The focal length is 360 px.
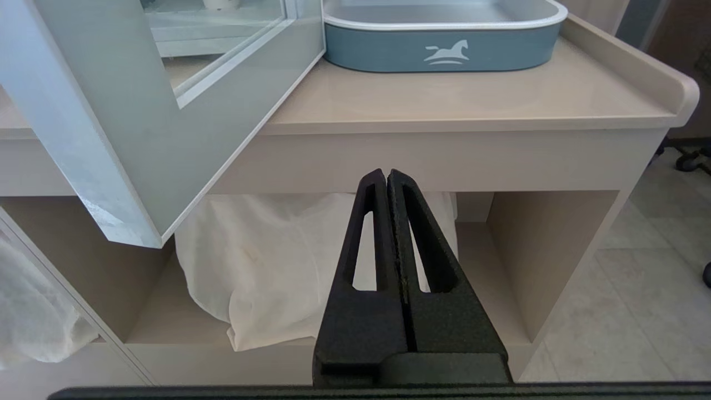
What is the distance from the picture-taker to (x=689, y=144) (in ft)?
5.417

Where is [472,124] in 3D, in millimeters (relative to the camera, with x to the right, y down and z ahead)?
(123, -81, 371)

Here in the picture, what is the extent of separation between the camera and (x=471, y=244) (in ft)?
2.912

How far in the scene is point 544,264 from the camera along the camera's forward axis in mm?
637

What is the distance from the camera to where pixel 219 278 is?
0.695 metres

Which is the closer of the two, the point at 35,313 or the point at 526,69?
the point at 526,69

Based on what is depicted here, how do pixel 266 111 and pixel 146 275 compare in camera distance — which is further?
pixel 146 275

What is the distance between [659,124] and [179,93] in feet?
1.490

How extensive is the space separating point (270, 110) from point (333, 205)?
264 millimetres

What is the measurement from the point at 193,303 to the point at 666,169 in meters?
2.066

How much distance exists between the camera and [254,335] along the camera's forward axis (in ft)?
2.295

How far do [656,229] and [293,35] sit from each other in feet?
5.523

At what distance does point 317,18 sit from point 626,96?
378mm

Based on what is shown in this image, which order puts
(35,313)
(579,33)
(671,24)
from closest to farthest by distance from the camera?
1. (579,33)
2. (35,313)
3. (671,24)

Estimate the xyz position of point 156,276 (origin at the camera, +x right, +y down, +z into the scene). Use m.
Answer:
(-0.463, 0.176, 0.827)

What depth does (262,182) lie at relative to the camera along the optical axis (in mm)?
436

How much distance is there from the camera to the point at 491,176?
16.63 inches

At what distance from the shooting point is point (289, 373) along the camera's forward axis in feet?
2.580

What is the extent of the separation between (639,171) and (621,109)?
0.313ft

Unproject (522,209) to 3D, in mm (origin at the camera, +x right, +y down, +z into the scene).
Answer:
(344, 16, 726)

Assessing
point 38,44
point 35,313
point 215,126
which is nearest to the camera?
point 38,44

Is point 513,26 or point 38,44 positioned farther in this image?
point 513,26

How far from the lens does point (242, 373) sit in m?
0.790
